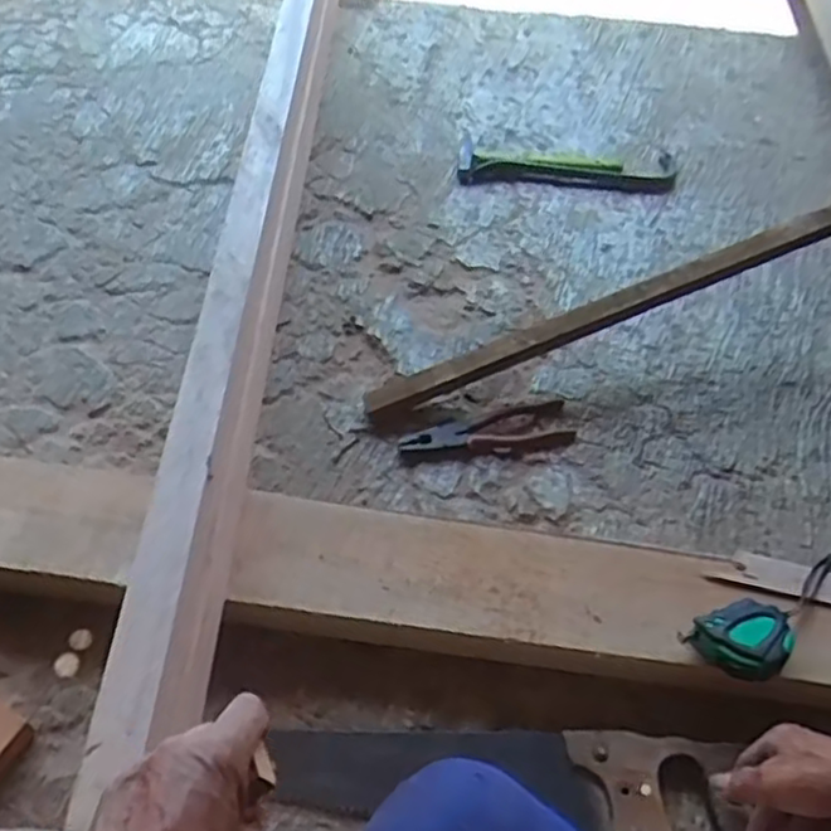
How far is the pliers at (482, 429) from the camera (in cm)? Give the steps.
Opposite edges: (397, 450), (576, 430)
Actual size across the view ~ 20.4 cm
Apparent size = sqrt((576 - 397)**2 + (450 - 430)**2) = 180 px
Focal length ~ 840 px
Distance = focal length * actual size / apparent size = 840 * 20.4 / 180 = 95.2 cm
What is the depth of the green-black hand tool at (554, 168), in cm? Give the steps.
Opposite edges: (458, 158), (677, 170)
Actual size across the view ~ 31.9 cm
Apparent size = sqrt((677 - 458)**2 + (170 - 158)**2) = 219 px
Distance = focal length * actual size / apparent size = 840 * 31.9 / 219 = 122.4 cm
